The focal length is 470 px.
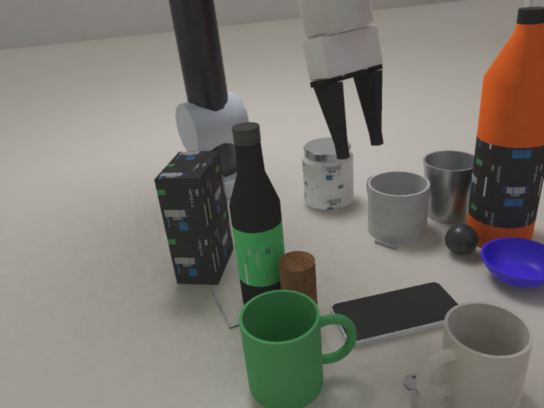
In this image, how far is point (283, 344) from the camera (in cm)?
41.7

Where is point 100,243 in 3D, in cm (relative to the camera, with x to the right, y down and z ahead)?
(-28.2, 6.4, 77.6)

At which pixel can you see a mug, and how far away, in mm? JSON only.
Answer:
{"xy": [290, 360], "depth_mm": 427}

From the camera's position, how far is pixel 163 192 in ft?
1.934

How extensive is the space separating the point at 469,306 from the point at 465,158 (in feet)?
1.139

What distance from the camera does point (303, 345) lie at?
16.74 inches

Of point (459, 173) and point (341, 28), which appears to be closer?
point (341, 28)

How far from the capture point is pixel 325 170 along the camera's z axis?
2.509 feet

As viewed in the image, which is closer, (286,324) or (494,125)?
(286,324)

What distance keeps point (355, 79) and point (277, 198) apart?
0.161 m

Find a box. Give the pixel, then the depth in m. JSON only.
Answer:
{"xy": [196, 216], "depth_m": 0.599}

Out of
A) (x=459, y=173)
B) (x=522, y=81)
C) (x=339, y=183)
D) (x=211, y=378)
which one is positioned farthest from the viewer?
(x=339, y=183)

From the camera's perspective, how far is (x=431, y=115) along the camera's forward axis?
3.970ft

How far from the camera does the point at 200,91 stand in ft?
2.662

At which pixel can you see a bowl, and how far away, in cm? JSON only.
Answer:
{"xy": [515, 261], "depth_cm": 62.6}

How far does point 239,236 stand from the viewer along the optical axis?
0.546 meters

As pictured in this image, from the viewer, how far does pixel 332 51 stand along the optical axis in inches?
18.69

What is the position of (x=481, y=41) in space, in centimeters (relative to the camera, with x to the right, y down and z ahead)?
(89.5, -69.4, 202.4)

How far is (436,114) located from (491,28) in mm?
1422

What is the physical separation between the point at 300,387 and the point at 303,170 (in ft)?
1.390
